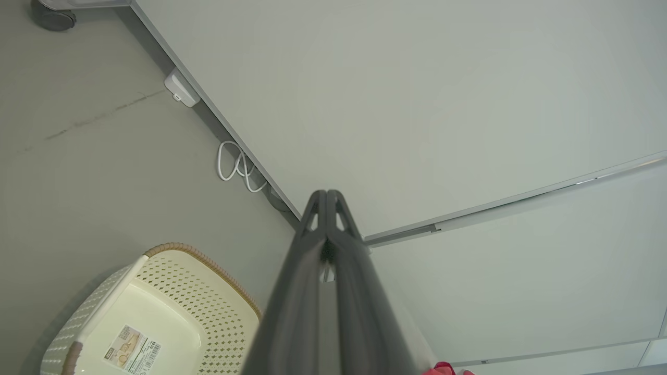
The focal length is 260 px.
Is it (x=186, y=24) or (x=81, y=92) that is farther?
(x=186, y=24)

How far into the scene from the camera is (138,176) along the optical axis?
1.739 feet

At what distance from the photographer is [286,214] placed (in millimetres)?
982

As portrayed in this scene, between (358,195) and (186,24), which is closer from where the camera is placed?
(186,24)

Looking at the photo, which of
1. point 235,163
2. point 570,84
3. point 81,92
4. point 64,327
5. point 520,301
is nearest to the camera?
point 64,327

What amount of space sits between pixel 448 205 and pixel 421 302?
571 millimetres

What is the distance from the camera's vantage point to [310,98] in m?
0.669

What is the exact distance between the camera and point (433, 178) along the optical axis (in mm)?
774

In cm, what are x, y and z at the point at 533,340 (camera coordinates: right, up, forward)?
(97.3, -79.6, 119.9)

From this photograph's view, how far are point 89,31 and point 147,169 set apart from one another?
32.9 cm

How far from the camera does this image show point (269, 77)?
2.123 ft

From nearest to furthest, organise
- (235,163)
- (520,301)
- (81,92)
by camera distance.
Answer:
1. (81,92)
2. (235,163)
3. (520,301)

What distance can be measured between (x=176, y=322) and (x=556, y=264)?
1196 mm

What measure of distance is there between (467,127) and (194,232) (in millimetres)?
740

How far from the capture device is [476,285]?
102.6 centimetres

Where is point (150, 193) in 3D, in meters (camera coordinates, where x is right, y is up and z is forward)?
(-0.397, -0.032, 0.542)

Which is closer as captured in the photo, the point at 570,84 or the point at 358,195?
the point at 570,84

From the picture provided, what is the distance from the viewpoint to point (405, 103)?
653 mm

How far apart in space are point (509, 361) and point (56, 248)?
71.96 inches

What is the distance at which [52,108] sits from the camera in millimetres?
425

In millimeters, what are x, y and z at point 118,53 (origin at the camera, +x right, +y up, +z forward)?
(-510, 296, 577)

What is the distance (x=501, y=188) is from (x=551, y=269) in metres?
0.452

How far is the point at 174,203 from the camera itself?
586 mm
